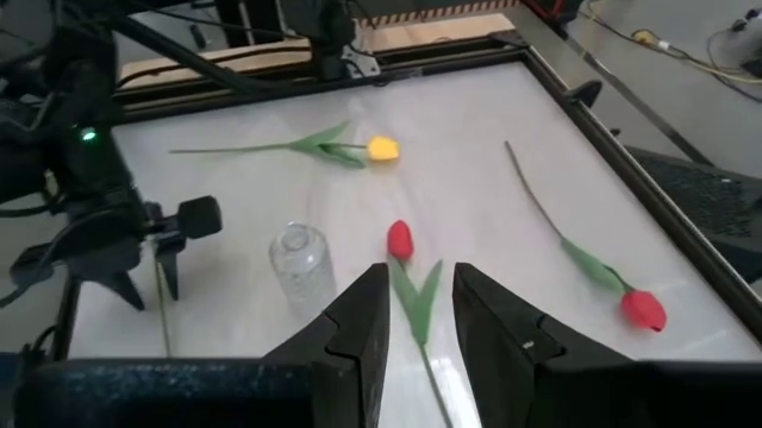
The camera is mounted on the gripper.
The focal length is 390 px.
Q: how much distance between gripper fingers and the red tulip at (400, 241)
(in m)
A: 0.348
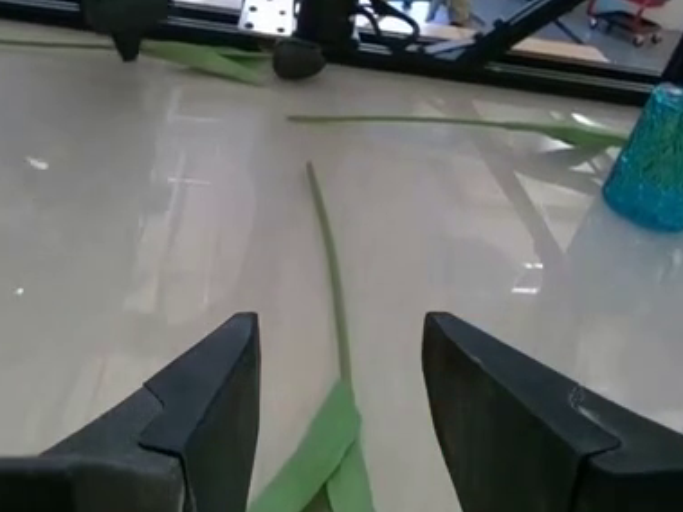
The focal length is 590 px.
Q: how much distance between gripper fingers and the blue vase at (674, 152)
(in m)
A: 0.357
